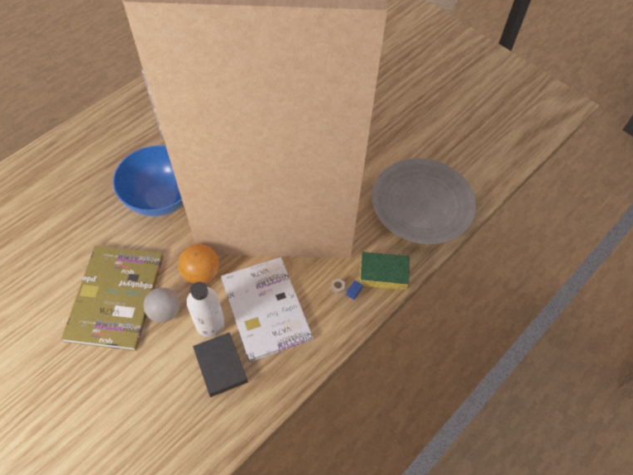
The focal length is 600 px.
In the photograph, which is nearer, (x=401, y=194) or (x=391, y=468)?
(x=401, y=194)

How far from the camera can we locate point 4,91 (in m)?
2.520

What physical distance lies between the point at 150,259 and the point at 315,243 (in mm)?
336

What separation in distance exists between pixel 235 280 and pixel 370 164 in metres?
0.419

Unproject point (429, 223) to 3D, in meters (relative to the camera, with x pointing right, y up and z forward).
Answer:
(0.241, 0.029, 1.276)

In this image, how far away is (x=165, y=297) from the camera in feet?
3.631

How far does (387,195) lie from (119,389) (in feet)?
2.197

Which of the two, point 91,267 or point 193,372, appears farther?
point 91,267

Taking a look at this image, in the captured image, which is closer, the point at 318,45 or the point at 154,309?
the point at 318,45

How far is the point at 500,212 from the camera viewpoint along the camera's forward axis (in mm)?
2262

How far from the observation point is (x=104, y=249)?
1.213 metres

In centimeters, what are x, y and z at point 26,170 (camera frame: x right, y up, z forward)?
(-64.4, 15.0, 133.0)

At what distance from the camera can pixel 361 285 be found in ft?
3.867

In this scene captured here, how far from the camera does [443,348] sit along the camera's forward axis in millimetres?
1974

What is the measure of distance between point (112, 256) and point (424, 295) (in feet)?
3.893

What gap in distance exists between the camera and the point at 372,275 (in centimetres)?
117.8

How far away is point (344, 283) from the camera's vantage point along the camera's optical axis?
3.895 ft
